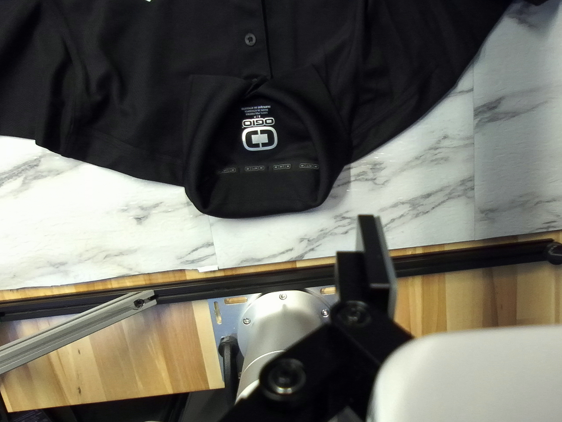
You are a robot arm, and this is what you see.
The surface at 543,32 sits 45.4 cm from the camera.
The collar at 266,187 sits 50.0 cm from the camera.
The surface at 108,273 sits 55.5 cm from the camera.
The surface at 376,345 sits 9.1 cm from the camera.
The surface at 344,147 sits 49.3 cm from the camera.
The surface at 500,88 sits 47.2 cm from the camera.
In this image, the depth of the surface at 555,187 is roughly 50.0 cm.
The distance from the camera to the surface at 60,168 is 52.1 cm.
